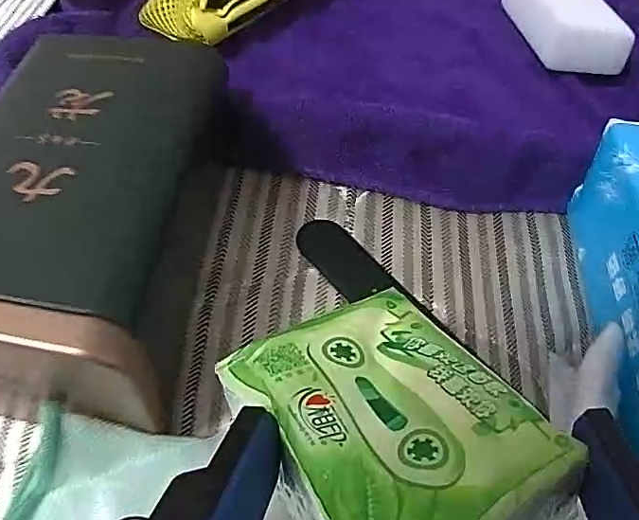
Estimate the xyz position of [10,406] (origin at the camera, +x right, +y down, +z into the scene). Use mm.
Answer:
(-99, 45, 162)

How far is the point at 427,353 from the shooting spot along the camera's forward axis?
12.2cm

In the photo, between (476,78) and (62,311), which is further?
(476,78)

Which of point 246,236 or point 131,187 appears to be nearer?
point 131,187

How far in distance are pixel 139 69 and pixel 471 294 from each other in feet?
0.477

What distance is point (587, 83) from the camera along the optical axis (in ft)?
0.945

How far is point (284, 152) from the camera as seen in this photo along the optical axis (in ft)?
0.750

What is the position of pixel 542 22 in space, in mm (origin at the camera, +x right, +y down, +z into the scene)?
(119, -133, 286)

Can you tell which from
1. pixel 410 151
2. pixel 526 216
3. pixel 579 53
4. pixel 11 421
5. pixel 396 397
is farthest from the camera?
pixel 579 53

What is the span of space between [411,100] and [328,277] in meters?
0.106

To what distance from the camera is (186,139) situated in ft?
0.555

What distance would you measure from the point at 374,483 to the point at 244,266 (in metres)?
0.128

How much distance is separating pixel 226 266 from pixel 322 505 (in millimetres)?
129

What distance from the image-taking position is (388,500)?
3.75 inches

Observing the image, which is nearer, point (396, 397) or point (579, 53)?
point (396, 397)

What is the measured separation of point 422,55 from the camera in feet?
0.960

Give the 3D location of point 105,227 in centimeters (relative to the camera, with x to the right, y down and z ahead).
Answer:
(-5.5, -0.8, 14.2)

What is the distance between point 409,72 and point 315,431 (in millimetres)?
219

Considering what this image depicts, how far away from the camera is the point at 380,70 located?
0.919 ft

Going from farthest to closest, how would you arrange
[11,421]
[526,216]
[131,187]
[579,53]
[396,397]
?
[579,53]
[526,216]
[11,421]
[131,187]
[396,397]

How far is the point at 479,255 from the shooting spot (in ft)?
0.747

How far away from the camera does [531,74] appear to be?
0.291 metres

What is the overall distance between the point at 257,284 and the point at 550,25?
21.1 centimetres
